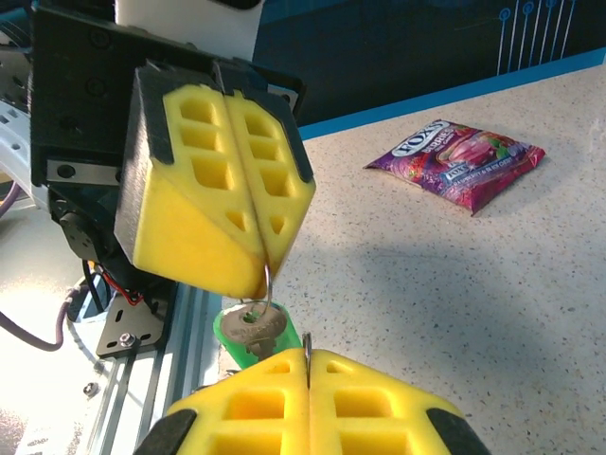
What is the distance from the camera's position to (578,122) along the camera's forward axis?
47.5cm

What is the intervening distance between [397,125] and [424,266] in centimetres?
29.5

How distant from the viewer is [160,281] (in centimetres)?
40.0

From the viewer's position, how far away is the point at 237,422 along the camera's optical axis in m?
0.061

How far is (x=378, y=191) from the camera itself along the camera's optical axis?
459 mm

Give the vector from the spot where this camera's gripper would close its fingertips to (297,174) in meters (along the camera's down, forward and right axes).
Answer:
(-0.052, 0.021, -0.003)

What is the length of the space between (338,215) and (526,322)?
0.732ft

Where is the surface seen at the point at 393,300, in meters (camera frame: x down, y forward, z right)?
(0.063, 0.336, 0.081)

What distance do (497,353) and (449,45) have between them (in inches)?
20.51

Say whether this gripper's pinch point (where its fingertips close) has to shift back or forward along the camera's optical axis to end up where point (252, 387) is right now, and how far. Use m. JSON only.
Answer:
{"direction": "back", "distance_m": 0.021}

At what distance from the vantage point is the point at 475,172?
401 mm

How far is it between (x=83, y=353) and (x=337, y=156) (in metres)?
0.395

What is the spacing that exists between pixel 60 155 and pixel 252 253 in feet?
0.300

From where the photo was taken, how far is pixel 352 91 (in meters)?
0.636

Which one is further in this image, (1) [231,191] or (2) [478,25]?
(2) [478,25]

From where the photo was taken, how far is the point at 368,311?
1.096 ft

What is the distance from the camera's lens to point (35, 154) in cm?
12.7

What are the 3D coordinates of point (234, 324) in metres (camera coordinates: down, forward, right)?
(0.028, 0.112, -0.021)

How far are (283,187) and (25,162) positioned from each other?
0.972ft

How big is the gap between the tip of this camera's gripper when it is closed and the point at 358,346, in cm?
23.0

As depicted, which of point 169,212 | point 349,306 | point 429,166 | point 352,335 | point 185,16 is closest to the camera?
point 169,212

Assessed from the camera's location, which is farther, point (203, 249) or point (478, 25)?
point (478, 25)

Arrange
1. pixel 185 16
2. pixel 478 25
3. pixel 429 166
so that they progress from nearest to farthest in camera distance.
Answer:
pixel 185 16 < pixel 429 166 < pixel 478 25

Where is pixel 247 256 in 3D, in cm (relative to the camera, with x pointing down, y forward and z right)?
(0.6, 9.0, -1.4)

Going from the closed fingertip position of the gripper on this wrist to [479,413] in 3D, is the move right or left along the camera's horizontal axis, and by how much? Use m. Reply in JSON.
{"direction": "right", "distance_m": 0.119}

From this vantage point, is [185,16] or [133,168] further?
[185,16]

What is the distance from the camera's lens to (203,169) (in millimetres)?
96
